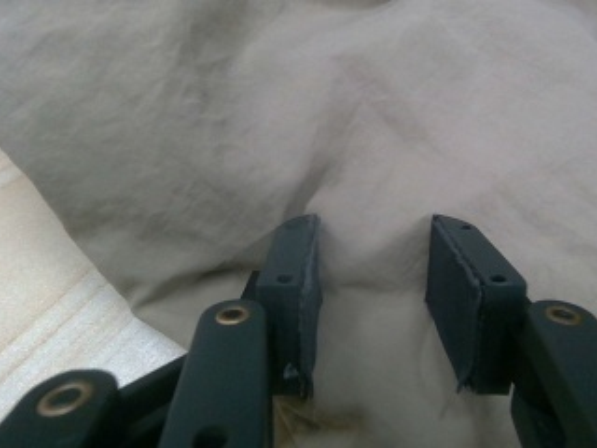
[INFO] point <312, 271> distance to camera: 0.086 m
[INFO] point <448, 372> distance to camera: 0.088 m
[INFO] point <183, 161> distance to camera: 0.104 m
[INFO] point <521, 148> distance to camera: 0.126 m
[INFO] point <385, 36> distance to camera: 0.142 m
